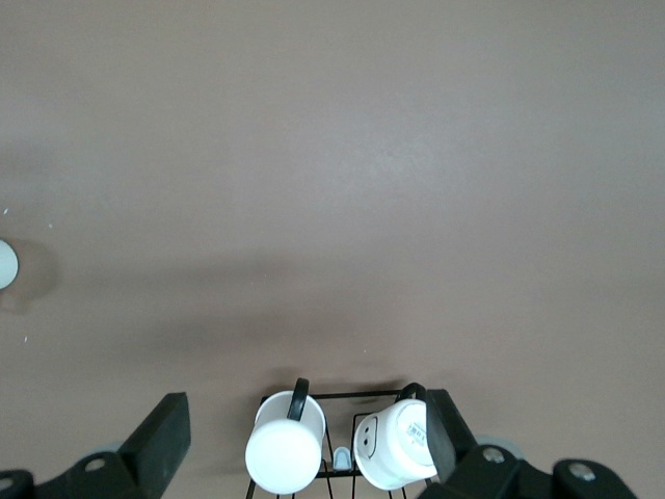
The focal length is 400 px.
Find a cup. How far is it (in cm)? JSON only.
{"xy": [283, 452], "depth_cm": 44.7}
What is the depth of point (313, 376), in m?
0.610
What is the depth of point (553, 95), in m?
0.562
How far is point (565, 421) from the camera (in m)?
0.630
